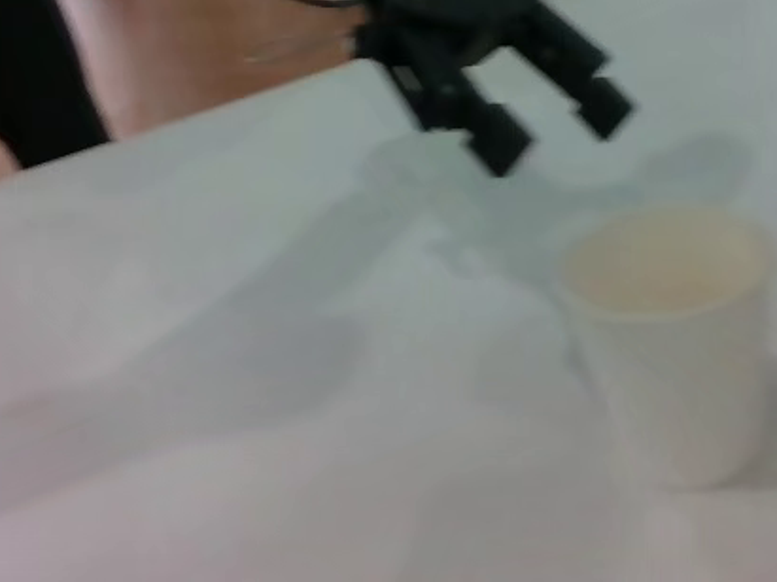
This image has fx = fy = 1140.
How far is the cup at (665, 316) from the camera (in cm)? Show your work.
Real size ~ 9.9 cm
Edges: (652, 483), (674, 208)
Size in the image = sqrt((674 - 652)**2 + (483 - 208)**2) = 276 px
Distance = focal length * real size / size in the image = 1140 * 9.9 / 276 = 40.9 cm
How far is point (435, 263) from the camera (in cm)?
57.8
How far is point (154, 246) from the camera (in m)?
0.661
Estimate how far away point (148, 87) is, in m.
2.657
